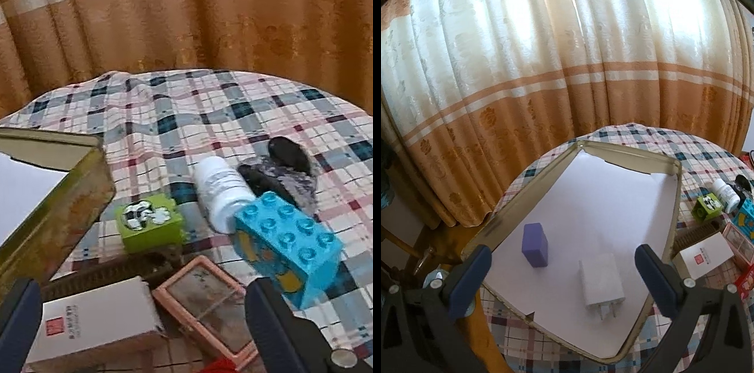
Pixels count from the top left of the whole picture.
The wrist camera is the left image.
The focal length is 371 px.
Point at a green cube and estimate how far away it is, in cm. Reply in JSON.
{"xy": [148, 221], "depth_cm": 24.2}
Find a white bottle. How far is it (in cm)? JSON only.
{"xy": [219, 190], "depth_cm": 24.4}
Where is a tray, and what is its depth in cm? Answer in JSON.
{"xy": [72, 217], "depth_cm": 27.1}
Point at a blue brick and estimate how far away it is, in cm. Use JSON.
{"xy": [288, 247], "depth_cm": 18.9}
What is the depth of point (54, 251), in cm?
25.8
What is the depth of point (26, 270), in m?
0.234
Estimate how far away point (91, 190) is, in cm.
28.8
